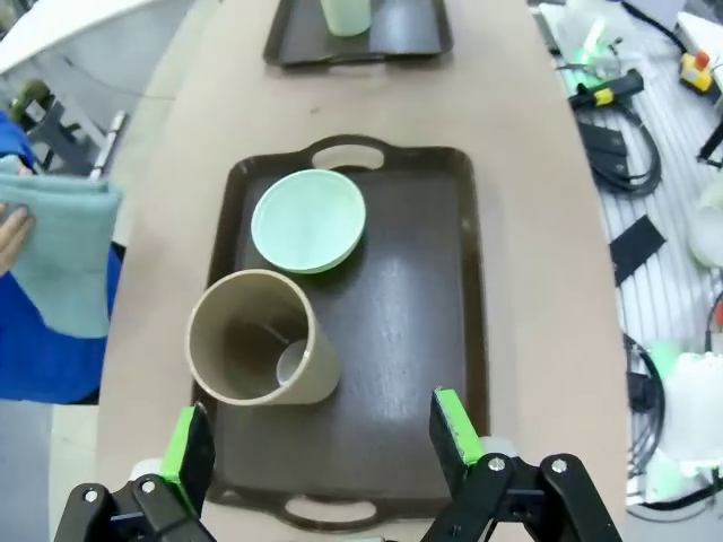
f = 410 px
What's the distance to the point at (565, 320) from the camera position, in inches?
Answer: Roughly 15.3 in from the viewpoint.
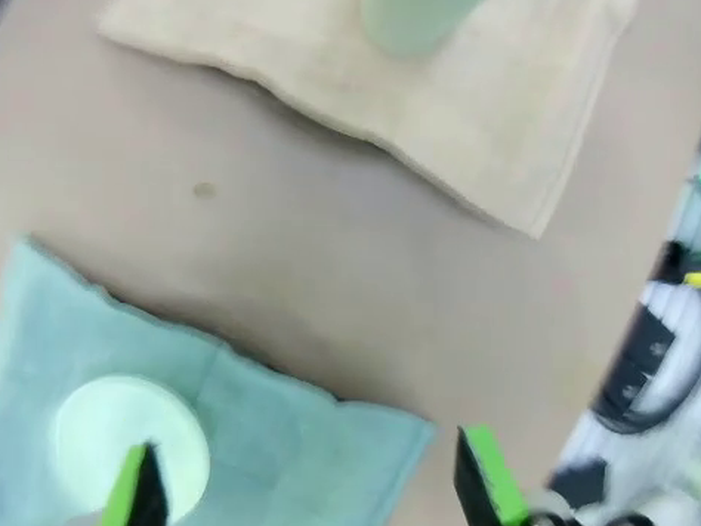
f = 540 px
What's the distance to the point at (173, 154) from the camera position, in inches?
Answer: Roughly 14.7 in from the viewpoint.
